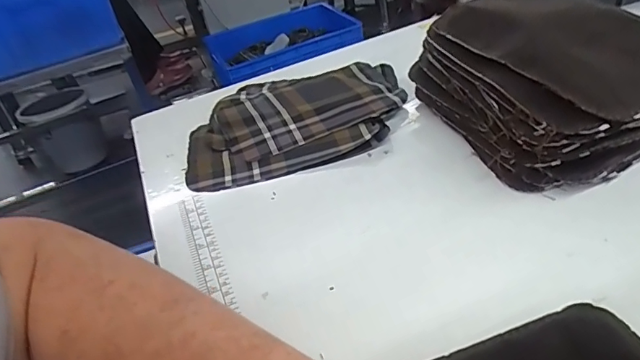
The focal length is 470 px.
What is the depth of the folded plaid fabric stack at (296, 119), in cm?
50.7
